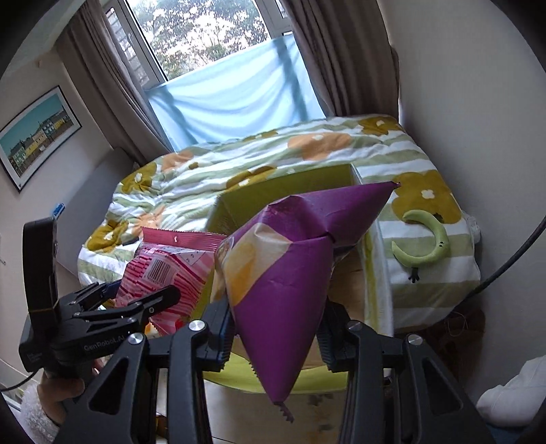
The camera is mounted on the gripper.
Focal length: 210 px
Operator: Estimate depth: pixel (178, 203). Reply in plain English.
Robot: Roughly 107.0 centimetres.
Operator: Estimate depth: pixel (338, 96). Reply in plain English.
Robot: About 108.8 centimetres.
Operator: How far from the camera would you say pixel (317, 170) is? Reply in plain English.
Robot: Roughly 34.1 centimetres from the viewpoint.
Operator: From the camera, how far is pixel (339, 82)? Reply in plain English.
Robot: About 100.5 centimetres from the camera.
